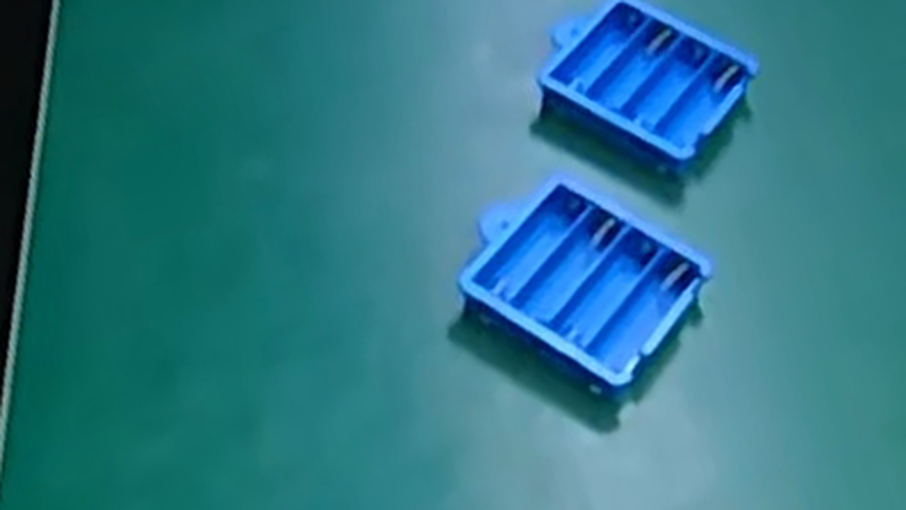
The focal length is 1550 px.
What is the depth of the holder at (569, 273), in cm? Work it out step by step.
Edges: (483, 221), (672, 335)
Actual span ≈ 7.9 cm
Span in pixels = √((672 - 483)² + (335 - 221)²) = 221 px
Distance from the camera = focal length · actual span / span in pixels = 1550 · 7.9 / 221 = 55.4 cm
